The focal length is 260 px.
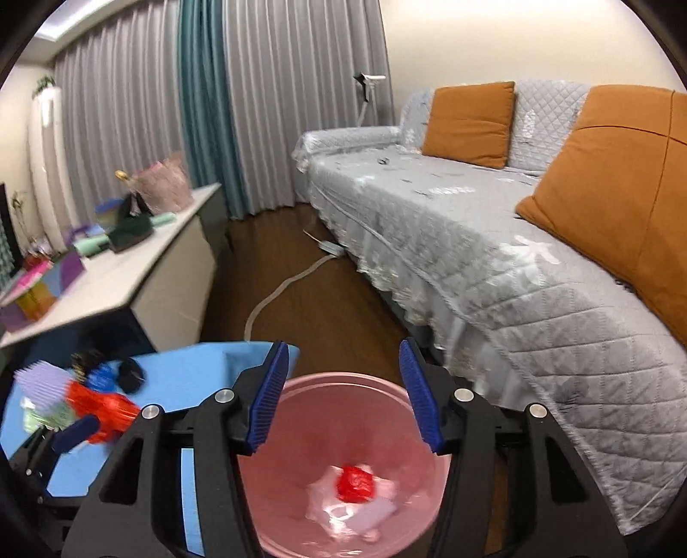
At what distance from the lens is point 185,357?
0.332 metres

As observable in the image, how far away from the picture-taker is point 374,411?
337 millimetres

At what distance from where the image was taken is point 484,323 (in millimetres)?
355

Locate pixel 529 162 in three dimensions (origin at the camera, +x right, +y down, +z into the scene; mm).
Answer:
(709, -453, 743)

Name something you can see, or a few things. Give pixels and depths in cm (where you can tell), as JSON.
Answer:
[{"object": "red crumpled ball", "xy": [354, 483], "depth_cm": 36.8}, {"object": "grey quilted sofa", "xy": [494, 241], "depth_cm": 32.7}, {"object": "cable", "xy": [280, 288]}, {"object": "pink bucket", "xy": [344, 378], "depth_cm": 33.2}, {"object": "white foam net", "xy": [374, 515]}]

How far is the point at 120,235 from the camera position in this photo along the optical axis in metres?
0.494

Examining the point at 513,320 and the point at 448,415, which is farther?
the point at 513,320

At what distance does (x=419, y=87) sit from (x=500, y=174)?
1238 mm

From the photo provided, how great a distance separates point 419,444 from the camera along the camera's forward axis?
0.275 metres

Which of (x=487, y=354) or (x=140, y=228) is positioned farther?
(x=140, y=228)

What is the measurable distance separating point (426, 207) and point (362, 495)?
0.542 m

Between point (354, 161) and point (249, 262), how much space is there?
28.76 inches

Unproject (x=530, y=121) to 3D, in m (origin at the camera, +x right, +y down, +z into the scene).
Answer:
(0.732, -0.628, 0.694)

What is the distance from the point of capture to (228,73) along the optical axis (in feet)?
4.648

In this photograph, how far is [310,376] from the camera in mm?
333

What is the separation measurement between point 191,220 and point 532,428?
0.855 meters

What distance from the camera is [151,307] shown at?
1.237 feet

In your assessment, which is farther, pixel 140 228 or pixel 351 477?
pixel 140 228
